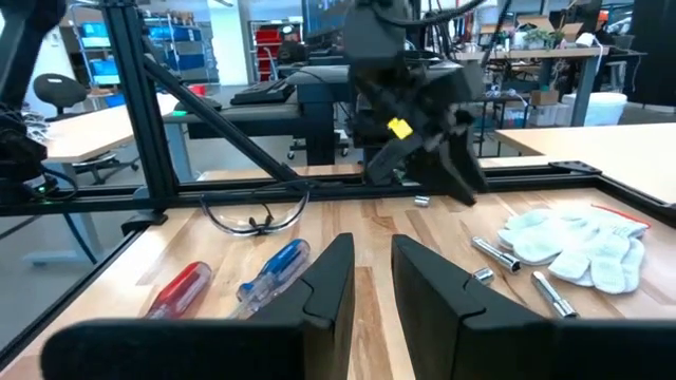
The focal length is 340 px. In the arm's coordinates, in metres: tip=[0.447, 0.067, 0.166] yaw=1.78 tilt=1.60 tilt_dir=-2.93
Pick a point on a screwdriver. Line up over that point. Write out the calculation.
Screwdriver: at (176, 296)
Where the gripper would land: below the picture
Gap right in the picture ≈ -0.175 m
Gap up in the picture ≈ 0.173 m
Picture right, in the arm's axes = (cos(yaw), sin(yaw)) = (cos(1.78), sin(1.78)) = (-0.208, 0.978)
Picture up, in the arm's axes = (-sin(yaw), cos(yaw)) = (-0.978, -0.208)
Move = gap right · picture right + gap up · picture up = -0.175 · (-0.208, 0.978) + 0.173 · (-0.978, -0.208) = (-0.133, -0.207) m
New position = tip + move = (0.447, 0.067) + (-0.133, -0.207) = (0.314, -0.140) m
Distance to move = √((-0.133)² + (-0.207)²) = 0.246 m
Lined up already (within 0.02 m)? 0.246 ≥ 0.02, so no
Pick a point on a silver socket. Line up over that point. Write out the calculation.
Silver socket: at (508, 262)
Where the gripper would land: below the picture
Gap right in the picture ≈ 0.166 m
Gap up in the picture ≈ 0.236 m
Picture right, in the arm's axes = (cos(yaw), sin(yaw)) = (cos(1.78), sin(1.78)) = (-0.208, 0.978)
Picture up, in the arm's axes = (-sin(yaw), cos(yaw)) = (-0.978, -0.208)
Move = gap right · picture right + gap up · picture up = 0.166 · (-0.208, 0.978) + 0.236 · (-0.978, -0.208) = (-0.265, 0.113) m
New position = tip + move = (0.447, 0.067) + (-0.265, 0.113) = (0.182, 0.180) m
Distance to move = √((-0.265)² + 0.113²) = 0.288 m
Lined up already (within 0.02 m)? 0.288 ≥ 0.02, so no
